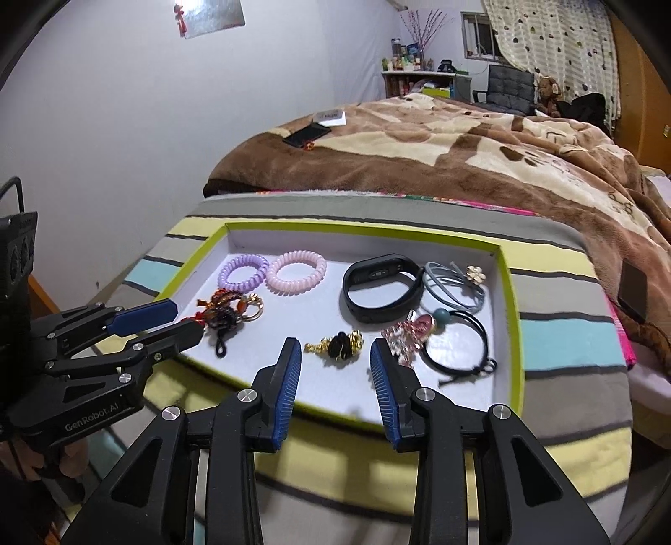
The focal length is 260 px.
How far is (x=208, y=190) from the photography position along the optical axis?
78.6 cm

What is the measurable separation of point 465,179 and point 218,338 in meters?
0.518

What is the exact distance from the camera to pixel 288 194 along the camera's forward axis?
0.355m

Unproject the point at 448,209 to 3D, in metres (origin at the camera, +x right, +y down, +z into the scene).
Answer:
(0.133, -0.084, 0.271)

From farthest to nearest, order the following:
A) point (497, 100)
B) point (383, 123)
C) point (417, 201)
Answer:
point (497, 100) → point (383, 123) → point (417, 201)

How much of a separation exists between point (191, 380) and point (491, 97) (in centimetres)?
258.6

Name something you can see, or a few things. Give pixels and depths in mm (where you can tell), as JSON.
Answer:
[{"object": "black band", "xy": [381, 289]}, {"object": "striped cushion", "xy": [557, 336]}, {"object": "tray", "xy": [513, 294], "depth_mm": 144}]

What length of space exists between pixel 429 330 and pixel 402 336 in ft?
0.061

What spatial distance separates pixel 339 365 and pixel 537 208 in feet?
1.577

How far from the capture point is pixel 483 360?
147mm

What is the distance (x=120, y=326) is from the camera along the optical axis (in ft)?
0.445

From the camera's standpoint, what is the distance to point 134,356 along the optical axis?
101 mm

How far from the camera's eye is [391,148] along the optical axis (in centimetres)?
61.7

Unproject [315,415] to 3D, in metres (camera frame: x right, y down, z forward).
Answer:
(-0.011, 0.082, 0.142)

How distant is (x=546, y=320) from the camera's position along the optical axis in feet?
0.510

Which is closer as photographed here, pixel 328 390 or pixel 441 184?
pixel 328 390

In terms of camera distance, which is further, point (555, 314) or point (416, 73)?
point (416, 73)

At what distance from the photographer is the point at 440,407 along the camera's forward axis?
0.226 ft
